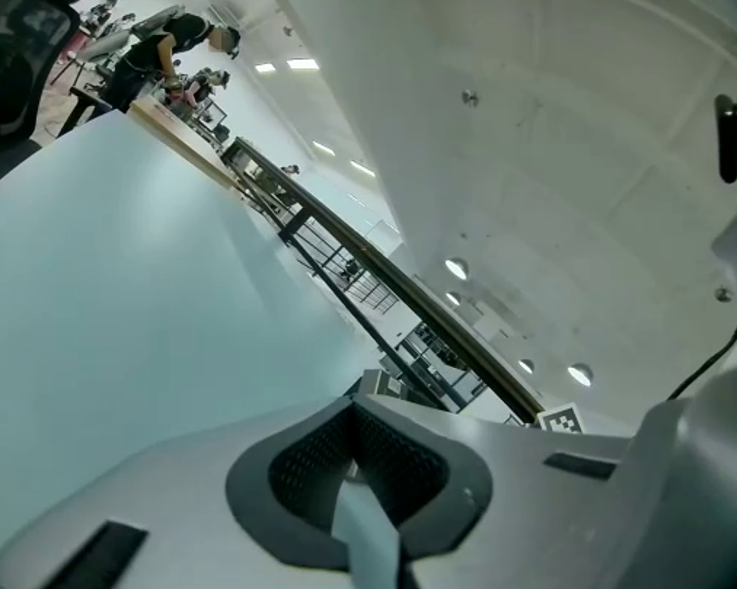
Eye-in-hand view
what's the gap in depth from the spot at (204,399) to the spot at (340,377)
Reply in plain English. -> The depth gap between the spot at (204,399) and the farther spot at (340,377) is 0.255 m.
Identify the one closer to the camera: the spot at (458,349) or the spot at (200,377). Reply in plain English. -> Measured from the camera, the closer of the spot at (458,349) and the spot at (200,377) is the spot at (200,377).
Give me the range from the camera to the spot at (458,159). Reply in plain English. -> From the look of it, the spot at (458,159) is 3.032 m from the camera.
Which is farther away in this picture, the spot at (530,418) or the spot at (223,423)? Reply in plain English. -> Comparing the spot at (223,423) and the spot at (530,418), the more distant object is the spot at (530,418).
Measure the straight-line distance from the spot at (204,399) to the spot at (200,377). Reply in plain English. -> The spot at (204,399) and the spot at (200,377) are 0.023 m apart.
